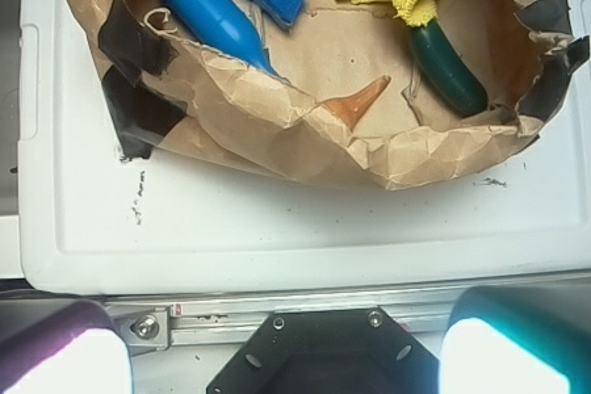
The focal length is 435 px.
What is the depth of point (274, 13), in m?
0.291
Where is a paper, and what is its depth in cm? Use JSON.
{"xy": [267, 103], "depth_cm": 18.5}
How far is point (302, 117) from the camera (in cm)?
18.2
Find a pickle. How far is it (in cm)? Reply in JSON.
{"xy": [448, 71], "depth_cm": 27.8}
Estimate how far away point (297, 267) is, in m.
0.296
